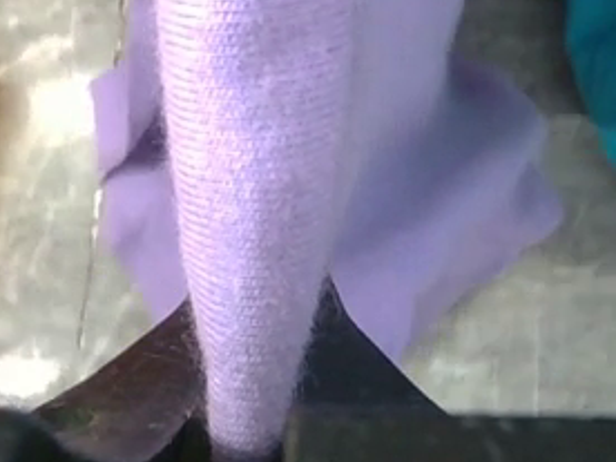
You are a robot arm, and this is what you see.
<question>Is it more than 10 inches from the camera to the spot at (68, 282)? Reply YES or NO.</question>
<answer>YES</answer>
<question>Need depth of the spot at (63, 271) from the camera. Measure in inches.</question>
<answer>23.0 inches</answer>
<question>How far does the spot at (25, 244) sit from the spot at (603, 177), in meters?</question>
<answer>0.372 meters</answer>
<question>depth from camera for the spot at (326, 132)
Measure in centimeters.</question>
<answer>6.9 centimeters</answer>
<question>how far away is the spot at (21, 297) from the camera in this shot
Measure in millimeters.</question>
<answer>590 millimeters</answer>
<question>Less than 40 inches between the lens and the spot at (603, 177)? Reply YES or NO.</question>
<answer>YES</answer>
